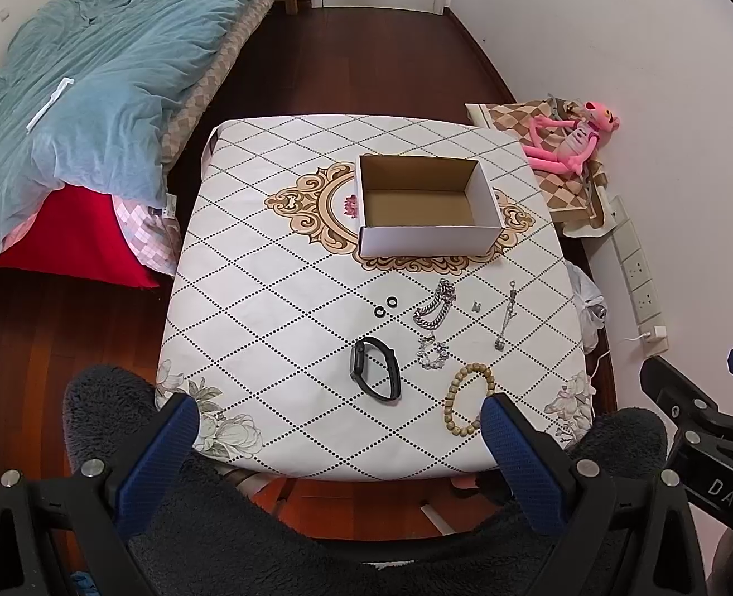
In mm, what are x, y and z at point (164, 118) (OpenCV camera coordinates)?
(-360, -328, 479)

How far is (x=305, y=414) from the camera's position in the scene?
36.3cm

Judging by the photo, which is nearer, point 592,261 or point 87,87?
point 87,87

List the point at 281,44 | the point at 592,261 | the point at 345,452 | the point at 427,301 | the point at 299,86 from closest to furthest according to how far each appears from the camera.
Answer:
the point at 345,452 < the point at 427,301 < the point at 592,261 < the point at 299,86 < the point at 281,44

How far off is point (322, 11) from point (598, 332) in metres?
2.427

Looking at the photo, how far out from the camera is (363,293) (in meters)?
0.427

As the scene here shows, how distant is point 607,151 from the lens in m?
0.754

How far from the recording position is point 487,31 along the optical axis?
1337 mm

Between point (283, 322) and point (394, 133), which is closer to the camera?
point (283, 322)

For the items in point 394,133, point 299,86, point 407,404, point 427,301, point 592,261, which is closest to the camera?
point 407,404

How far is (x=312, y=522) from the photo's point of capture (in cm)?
66.9

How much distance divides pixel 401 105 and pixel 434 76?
1.186 feet

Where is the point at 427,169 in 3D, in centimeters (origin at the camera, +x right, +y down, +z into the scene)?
(8.9, -18.2, 46.0)

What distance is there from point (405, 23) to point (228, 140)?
1.978m

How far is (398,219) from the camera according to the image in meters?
0.473

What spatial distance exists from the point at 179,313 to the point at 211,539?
0.916 ft

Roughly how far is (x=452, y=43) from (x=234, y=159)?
1870 mm

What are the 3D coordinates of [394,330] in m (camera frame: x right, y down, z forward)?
(0.033, 0.039, 0.411)

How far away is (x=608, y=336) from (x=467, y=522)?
0.644m

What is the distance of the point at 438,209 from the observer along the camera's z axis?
486 mm

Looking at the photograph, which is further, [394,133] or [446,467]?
[394,133]

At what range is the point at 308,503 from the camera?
0.687m

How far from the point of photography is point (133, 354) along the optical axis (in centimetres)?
77.9
